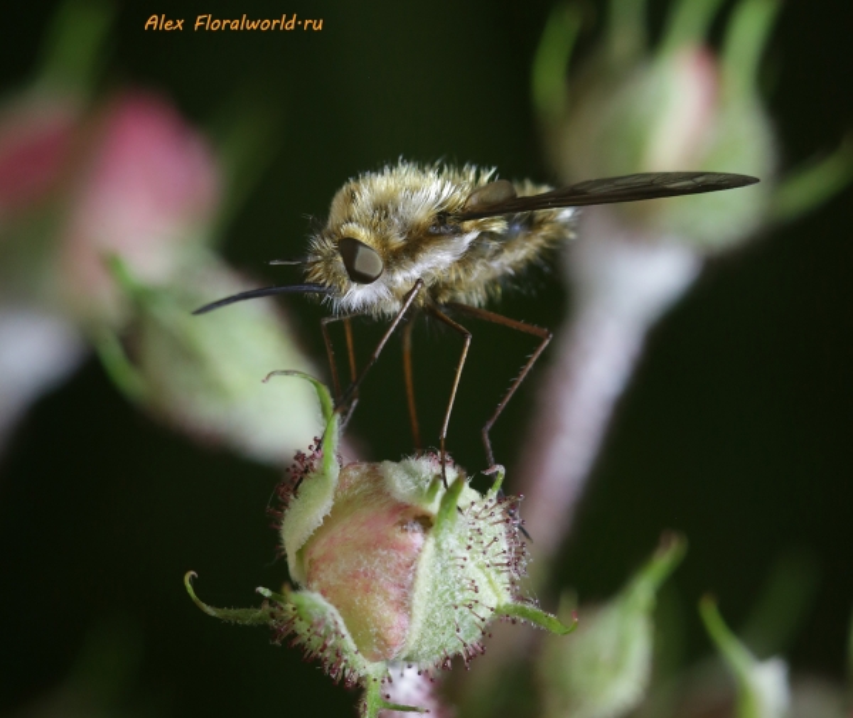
**Question:** Please determine how far apart the rose bud at [209, 363] and the pink rose bud at [137, 199] are. I need it in inches. Digits only.
**Answer:** 0.5

**Question:** What's the depth to the rose bud at [209, 363], in inches? Digits only.
**Answer:** 2.2

**Question:** How far into the scene is the bee fly, counting from the camera, in inches? Digits only.
**Answer:** 2.0

**Question:** Quick sanity check: the pink rose bud at [137, 199] more than 6 inches out from the camera?
**Answer:** Nope

**Question:** Tell me the distance from the viewpoint to the surface at [832, 559]. I need it in inches. Digits only.
**Answer:** 2.8

**Question:** What is the distance between the bee fly at [447, 255] and the surface at [832, 559], measured point to point, in inches? Digits only.
**Answer:** 1.1

**Question:** Along the viewing direction, how far away is the surface at [125, 225], in inches? Digits only.
**Answer:** 2.6

